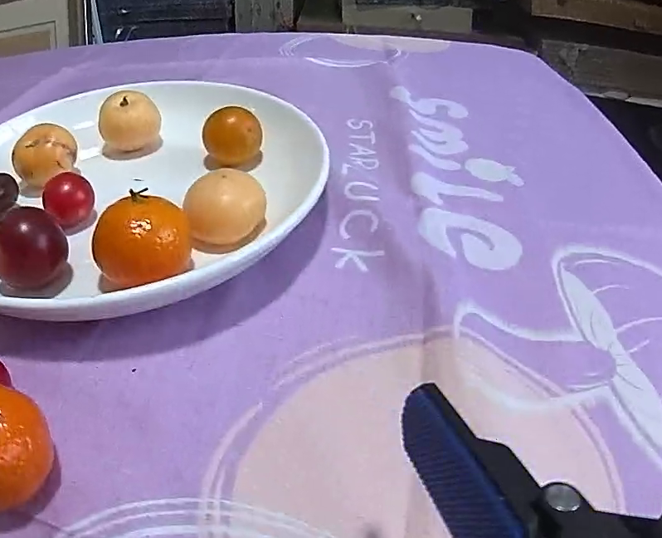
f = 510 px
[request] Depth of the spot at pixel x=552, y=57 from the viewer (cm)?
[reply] 116.7
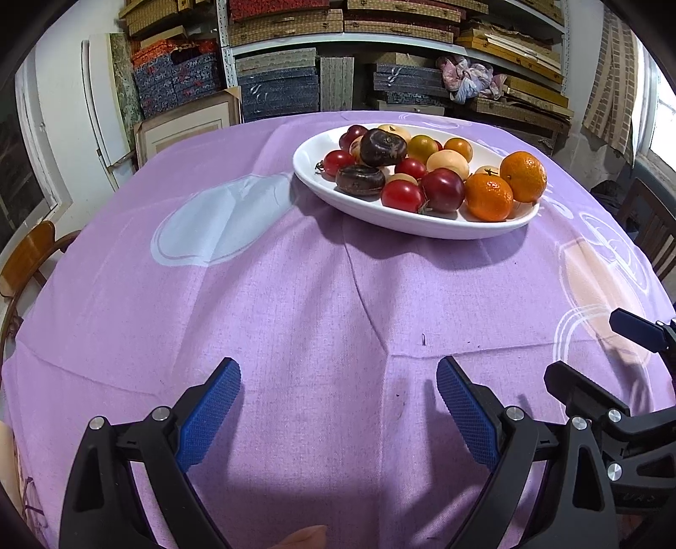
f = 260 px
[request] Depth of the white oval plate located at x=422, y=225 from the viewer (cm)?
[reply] 15.8
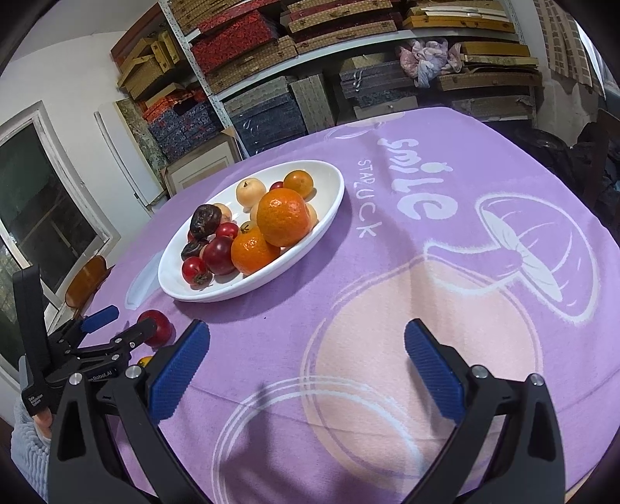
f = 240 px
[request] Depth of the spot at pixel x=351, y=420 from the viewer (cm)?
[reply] 11.3
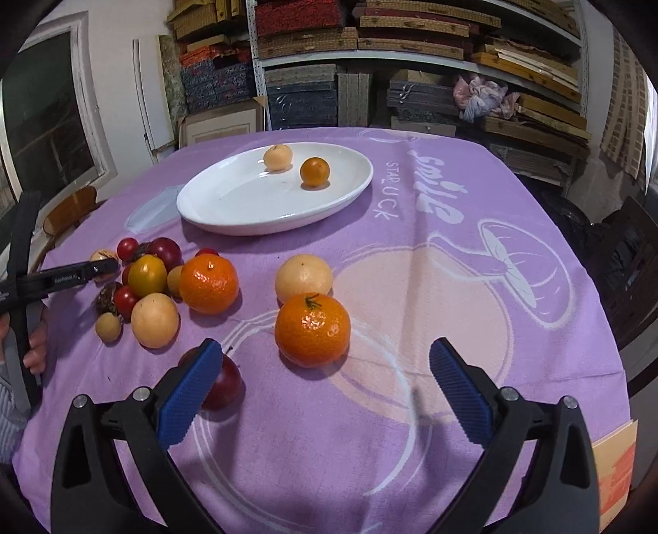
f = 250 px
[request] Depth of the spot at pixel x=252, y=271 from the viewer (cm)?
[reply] 22.3
